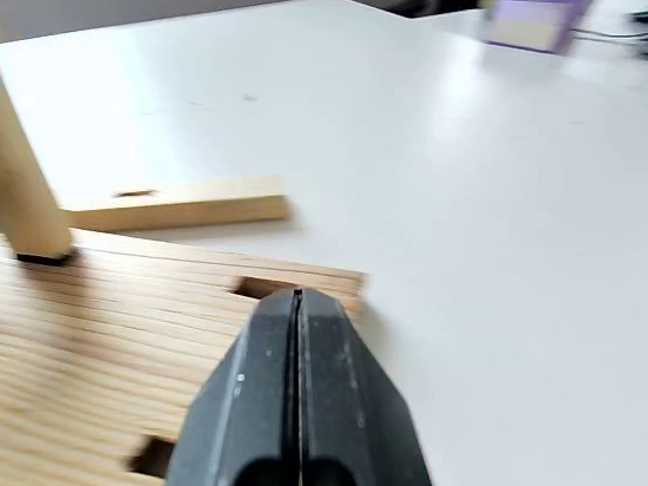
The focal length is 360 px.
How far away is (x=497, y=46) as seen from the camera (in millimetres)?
561

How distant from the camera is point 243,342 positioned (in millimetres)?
70

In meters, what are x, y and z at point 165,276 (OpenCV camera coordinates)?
(-0.080, 0.017, 0.178)

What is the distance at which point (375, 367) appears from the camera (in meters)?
0.07

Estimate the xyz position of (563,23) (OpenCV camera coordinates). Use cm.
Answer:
(31.2, -28.5, 51.2)

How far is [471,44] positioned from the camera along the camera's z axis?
0.57 m

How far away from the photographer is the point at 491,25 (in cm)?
56.1

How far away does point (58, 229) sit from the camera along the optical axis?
0.18 m

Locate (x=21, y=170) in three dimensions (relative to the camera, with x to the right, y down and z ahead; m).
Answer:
(-0.137, -0.033, 0.161)

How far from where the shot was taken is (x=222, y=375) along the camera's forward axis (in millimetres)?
65

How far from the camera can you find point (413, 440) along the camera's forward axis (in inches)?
2.32

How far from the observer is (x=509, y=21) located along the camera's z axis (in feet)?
1.78
